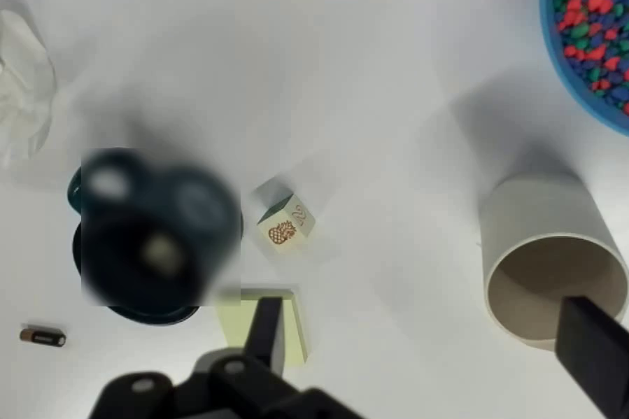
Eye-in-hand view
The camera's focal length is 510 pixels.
If the dark mug were tagged 'small' and the small wooden block at x=285, y=224 tagged 'large', would the tags be wrong? Format: JSON -> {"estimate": "yes"}
Counting the small wooden block at x=285, y=224 and the dark mug, how many lie further left in the image than the dark mug: none or one? Format: JSON -> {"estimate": "none"}
If the small wooden block at x=285, y=224 were set centered on the dark mug, would some of the dark mug still show around it when seen from above? Format: JSON -> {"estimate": "yes"}
Of the left or right border of the picture, which does the dark mug sit away from? Format: JSON -> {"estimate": "right"}
